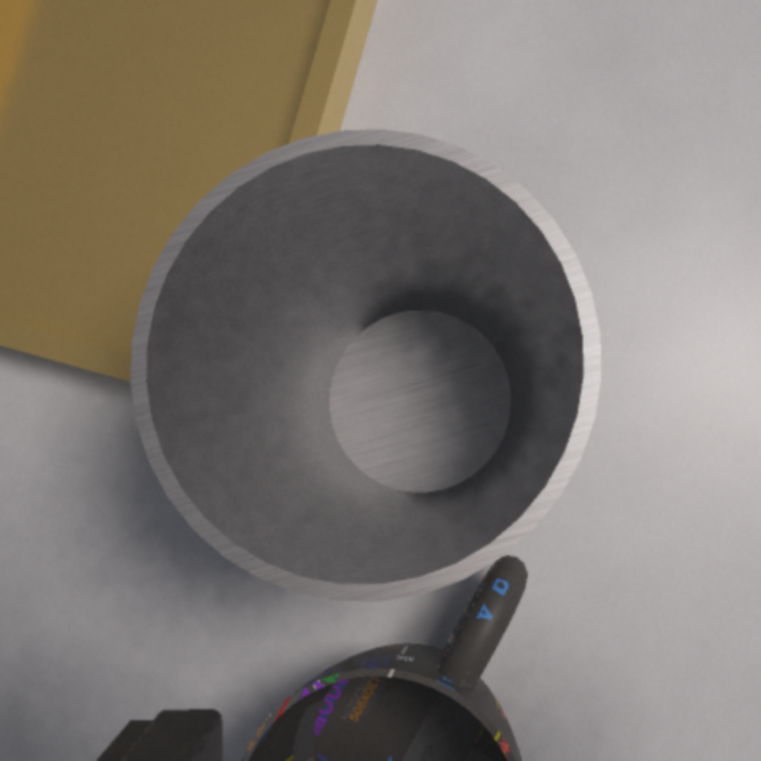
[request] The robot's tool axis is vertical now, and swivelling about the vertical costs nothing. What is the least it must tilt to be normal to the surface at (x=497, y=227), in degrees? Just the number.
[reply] 83
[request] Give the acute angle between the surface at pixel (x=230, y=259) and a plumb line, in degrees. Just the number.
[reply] 7
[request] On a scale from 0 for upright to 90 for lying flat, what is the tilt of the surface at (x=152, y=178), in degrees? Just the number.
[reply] 90
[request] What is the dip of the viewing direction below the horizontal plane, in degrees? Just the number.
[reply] 80
